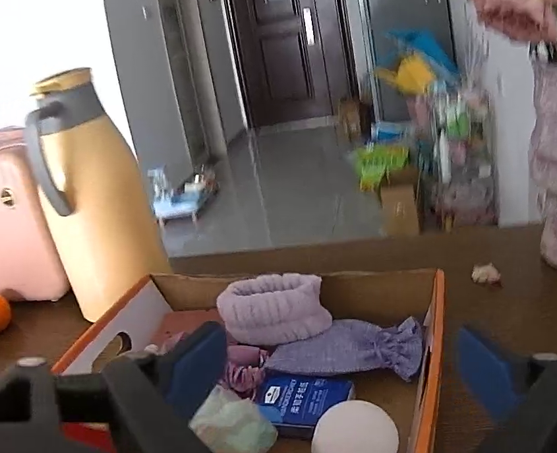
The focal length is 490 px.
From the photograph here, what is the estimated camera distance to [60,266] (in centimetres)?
64.0

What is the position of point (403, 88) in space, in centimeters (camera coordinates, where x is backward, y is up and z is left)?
(-251.4, 74.6, -66.1)

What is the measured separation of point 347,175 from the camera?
3.19m

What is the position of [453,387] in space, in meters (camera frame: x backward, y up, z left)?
(-0.378, -0.137, -0.144)

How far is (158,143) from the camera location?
3208mm

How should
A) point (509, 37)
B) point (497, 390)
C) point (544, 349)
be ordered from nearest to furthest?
point (497, 390)
point (509, 37)
point (544, 349)

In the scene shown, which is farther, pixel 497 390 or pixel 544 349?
pixel 544 349

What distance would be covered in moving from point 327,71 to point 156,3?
1897mm

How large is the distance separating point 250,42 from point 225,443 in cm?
464.8

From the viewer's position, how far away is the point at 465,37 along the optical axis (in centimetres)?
224.0

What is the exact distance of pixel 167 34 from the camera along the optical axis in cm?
344.2

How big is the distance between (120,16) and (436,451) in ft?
9.81

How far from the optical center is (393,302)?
1.469 feet

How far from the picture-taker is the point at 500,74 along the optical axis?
161.5 centimetres

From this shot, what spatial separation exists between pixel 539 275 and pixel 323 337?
0.869 feet

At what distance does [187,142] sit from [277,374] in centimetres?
347.0

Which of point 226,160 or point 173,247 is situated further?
point 226,160

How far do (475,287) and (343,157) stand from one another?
310.0 cm

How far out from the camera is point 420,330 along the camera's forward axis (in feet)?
1.43

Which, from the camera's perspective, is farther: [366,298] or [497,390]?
[366,298]

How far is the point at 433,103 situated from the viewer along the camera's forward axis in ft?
6.49

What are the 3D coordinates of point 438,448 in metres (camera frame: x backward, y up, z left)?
(-0.323, -0.166, -0.114)

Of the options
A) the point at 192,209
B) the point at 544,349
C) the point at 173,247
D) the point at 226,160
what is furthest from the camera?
the point at 226,160
